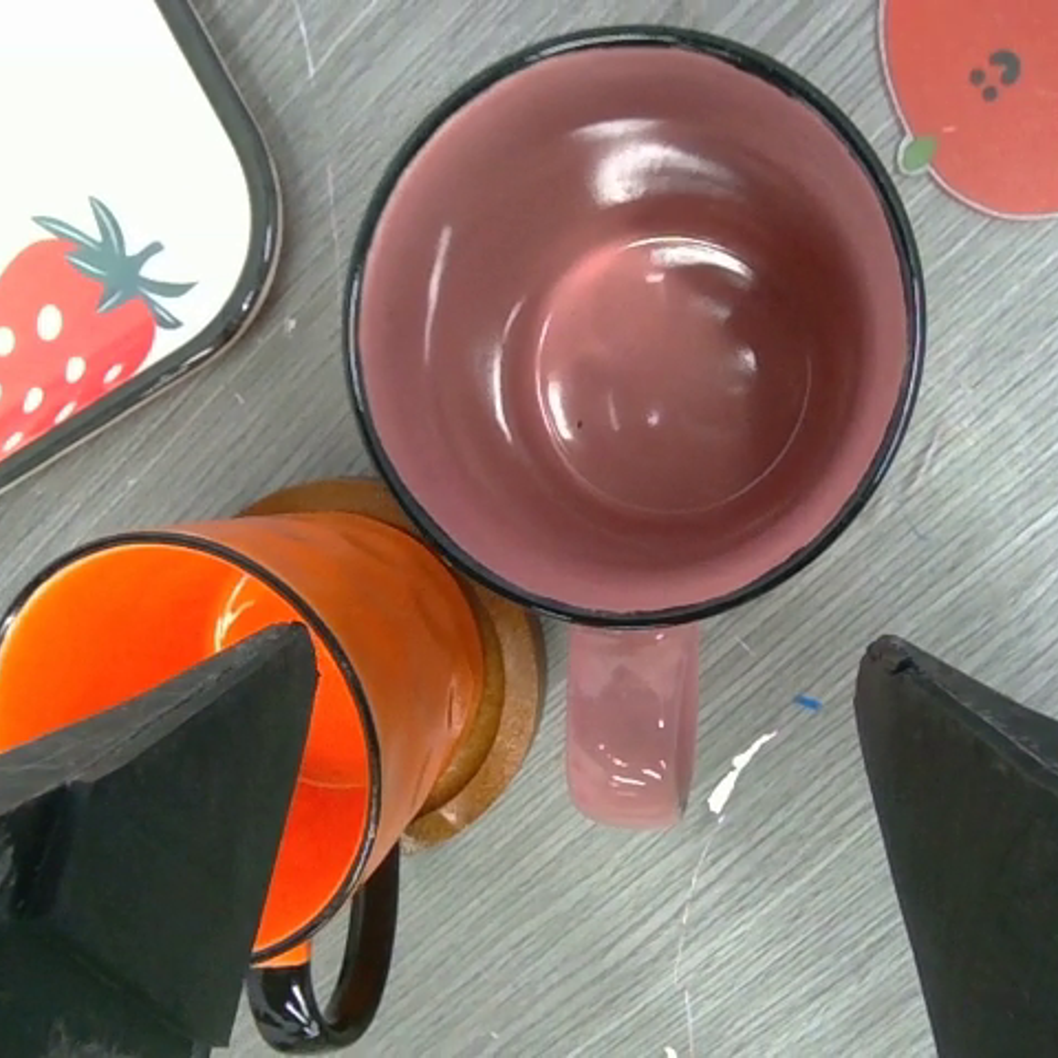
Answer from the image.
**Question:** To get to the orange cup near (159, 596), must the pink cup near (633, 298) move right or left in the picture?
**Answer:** left

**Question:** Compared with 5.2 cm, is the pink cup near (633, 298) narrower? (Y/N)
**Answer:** N

